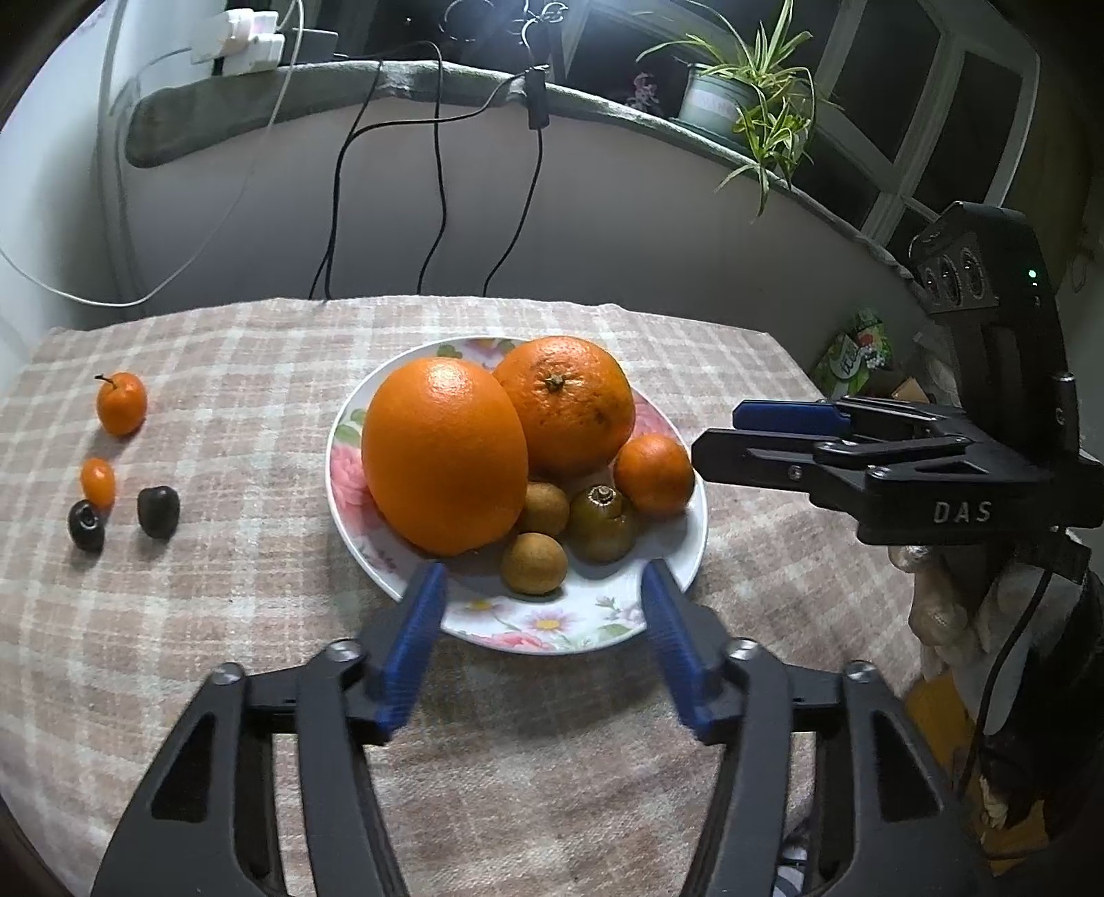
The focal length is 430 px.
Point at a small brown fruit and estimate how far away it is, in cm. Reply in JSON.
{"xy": [534, 563], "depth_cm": 15.8}
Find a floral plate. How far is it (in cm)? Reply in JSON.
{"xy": [553, 632], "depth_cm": 14.1}
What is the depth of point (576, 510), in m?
0.18
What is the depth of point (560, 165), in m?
0.37
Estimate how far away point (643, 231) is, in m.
0.45
